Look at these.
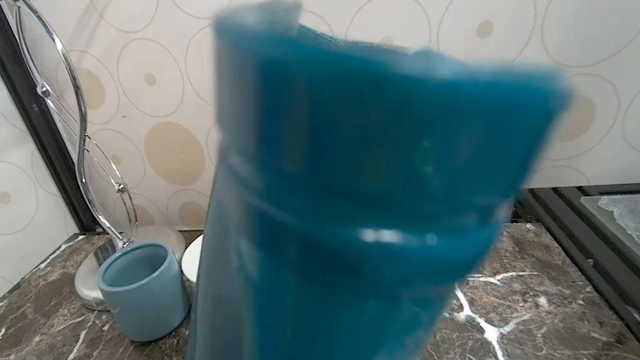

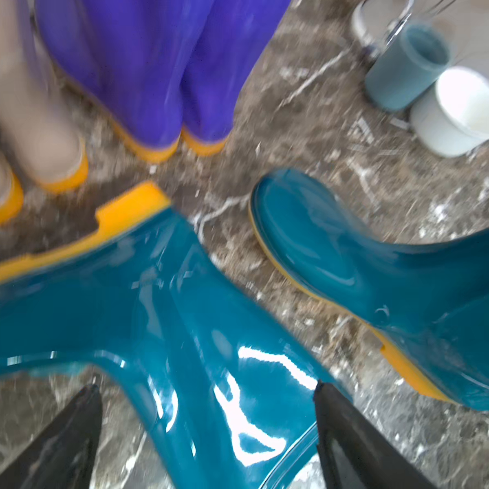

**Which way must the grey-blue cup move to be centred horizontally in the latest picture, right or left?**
Left

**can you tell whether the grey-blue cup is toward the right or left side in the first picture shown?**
Left

